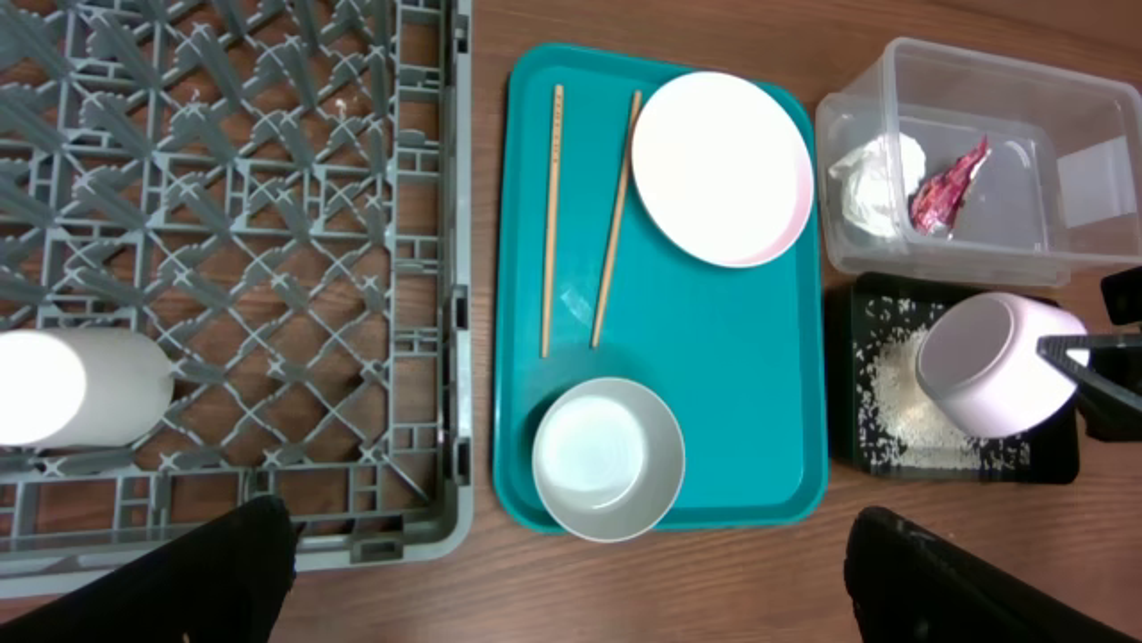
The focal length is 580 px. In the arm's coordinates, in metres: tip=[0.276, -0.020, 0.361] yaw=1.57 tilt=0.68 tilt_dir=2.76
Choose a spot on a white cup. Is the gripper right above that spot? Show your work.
White cup: at (84, 375)
Going straight down, the gripper lands at: (432, 443)
Offset right in the picture ≈ -0.183 m
Offset up in the picture ≈ 0.038 m
Picture right, in the arm's axes = (cos(yaw), sin(yaw)) = (cos(1.57), sin(1.57)) = (0.001, 1.000)
Picture up, in the arm's axes = (-sin(yaw), cos(yaw)) = (-1.000, 0.001)
Move = offset right × picture right + offset up × picture up = -0.183 × (0.001, 1.000) + 0.038 × (-1.000, 0.001) = (-0.038, -0.183) m
New position = tip + move = (0.276, -0.020) + (-0.038, -0.183) = (0.238, -0.203) m
Distance to move = √((-0.038)² + (-0.183)²) = 0.187 m
Lined up (within 0.02 m)? 0.187 ≥ 0.02, so no
